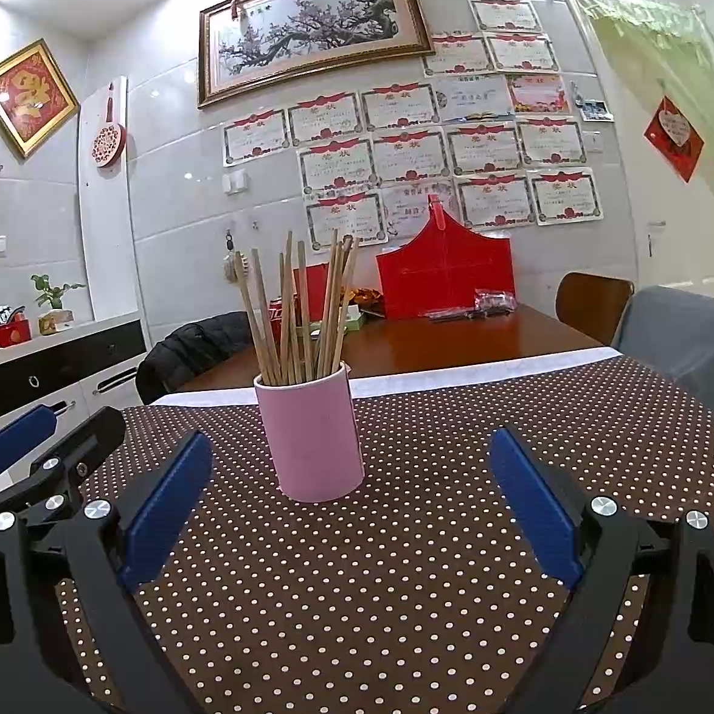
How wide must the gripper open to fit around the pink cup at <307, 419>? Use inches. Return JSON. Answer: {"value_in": 3.0}
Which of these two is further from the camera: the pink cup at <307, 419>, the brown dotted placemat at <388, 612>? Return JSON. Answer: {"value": "pink cup"}
